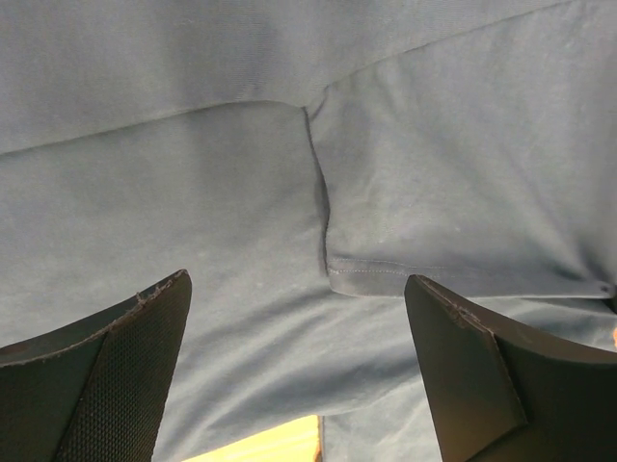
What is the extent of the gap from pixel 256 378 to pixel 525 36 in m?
0.24

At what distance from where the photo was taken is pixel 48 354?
6.9 cm

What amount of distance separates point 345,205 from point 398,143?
0.134 ft

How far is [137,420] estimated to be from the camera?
0.325ft

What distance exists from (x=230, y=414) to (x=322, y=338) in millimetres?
84

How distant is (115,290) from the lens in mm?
194

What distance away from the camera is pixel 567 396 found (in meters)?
0.06

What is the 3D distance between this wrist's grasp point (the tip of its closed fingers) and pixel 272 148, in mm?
66

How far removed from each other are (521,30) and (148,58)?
0.17m

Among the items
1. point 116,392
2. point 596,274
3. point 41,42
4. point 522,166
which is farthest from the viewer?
point 596,274

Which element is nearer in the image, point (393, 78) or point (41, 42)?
point (41, 42)

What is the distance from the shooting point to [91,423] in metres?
0.08

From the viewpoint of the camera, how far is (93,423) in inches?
3.06

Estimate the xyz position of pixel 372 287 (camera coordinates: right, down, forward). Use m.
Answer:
(0.038, 0.033, 0.227)

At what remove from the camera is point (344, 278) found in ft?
0.72

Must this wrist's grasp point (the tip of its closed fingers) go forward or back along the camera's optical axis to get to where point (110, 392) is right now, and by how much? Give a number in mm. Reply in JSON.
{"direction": "back", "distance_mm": 65}

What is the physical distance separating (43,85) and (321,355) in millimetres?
203

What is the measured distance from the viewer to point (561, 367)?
2.41 inches

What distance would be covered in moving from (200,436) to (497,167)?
0.26 metres

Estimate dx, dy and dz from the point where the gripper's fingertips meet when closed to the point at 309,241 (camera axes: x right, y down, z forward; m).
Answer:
(0.004, -0.014, 0.055)

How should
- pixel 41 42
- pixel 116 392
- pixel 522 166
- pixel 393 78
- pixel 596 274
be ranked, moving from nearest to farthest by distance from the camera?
pixel 116 392
pixel 41 42
pixel 393 78
pixel 522 166
pixel 596 274

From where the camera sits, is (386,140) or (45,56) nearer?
(45,56)

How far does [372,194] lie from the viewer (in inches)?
7.82

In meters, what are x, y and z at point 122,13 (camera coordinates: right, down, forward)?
(-0.071, -0.083, 0.141)

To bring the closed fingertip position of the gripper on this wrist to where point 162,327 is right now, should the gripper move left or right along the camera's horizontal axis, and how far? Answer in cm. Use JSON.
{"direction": "left", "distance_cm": 4.2}

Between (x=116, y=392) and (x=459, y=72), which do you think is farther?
(x=459, y=72)

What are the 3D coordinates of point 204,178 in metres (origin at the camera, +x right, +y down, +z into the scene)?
(-0.049, -0.026, 0.177)
